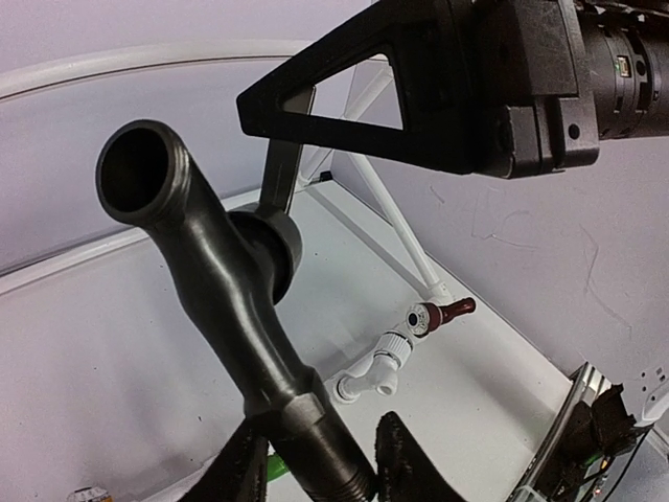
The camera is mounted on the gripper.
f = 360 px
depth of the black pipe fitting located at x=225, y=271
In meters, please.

About 0.065 m

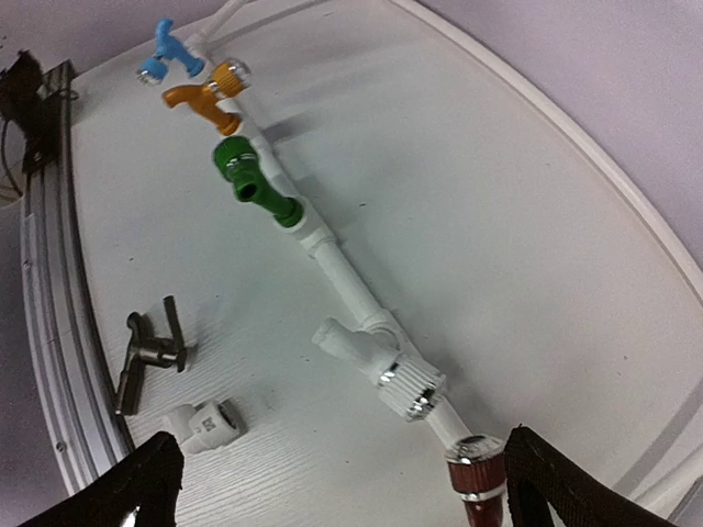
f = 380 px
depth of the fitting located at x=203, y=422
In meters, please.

About 0.293 m

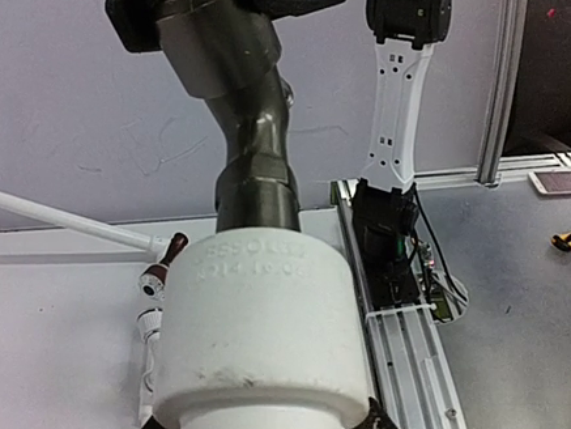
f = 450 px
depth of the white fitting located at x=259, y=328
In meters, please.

About 0.070 m

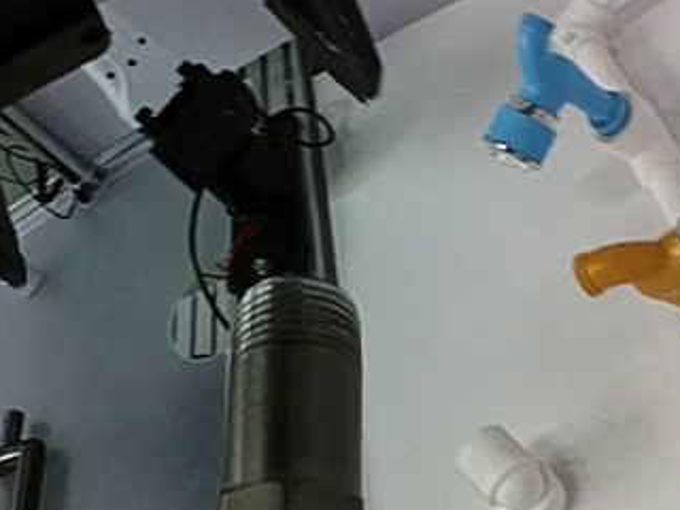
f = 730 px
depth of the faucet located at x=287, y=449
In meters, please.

About 0.090 m

